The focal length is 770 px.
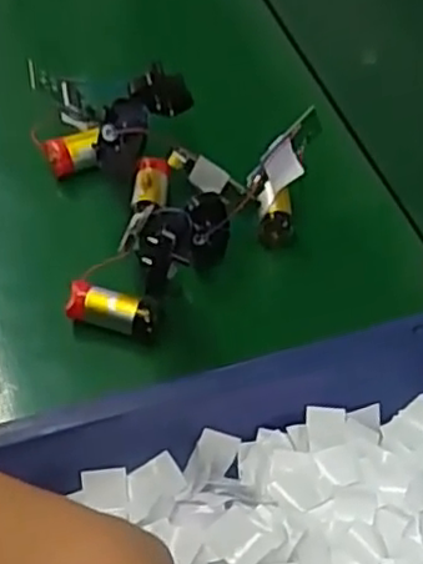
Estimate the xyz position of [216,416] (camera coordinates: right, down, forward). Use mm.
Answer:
(2, 48, 273)

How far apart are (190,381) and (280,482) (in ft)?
0.156

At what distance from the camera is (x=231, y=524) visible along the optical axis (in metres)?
0.248

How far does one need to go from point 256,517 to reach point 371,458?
5.0 cm

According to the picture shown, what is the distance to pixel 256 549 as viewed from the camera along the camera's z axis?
0.805ft

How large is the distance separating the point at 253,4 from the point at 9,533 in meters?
0.468

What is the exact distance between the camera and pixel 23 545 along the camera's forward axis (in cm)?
14.9

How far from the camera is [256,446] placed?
276 mm

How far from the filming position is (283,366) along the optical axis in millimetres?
278

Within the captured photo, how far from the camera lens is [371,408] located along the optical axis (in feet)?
0.943

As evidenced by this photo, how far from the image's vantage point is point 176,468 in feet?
0.886

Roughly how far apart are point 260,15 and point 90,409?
37.8 cm

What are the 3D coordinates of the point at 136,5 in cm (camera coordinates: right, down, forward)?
(-4.5, -17.1, 54.7)

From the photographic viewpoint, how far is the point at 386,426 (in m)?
0.291

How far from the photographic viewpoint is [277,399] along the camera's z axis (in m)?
0.278

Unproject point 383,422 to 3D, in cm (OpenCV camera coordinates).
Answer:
(6.7, 5.4, 29.2)
